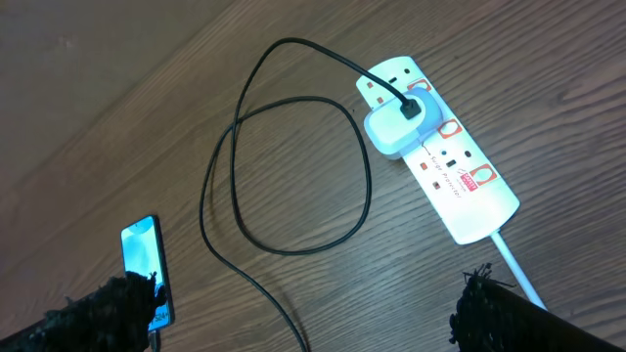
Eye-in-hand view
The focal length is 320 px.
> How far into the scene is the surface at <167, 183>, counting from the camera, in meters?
The surface at <167, 183> sits about 0.48 meters away.
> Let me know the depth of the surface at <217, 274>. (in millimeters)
About 414 millimeters.
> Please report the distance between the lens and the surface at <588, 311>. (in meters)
I'd estimate 0.26 meters.
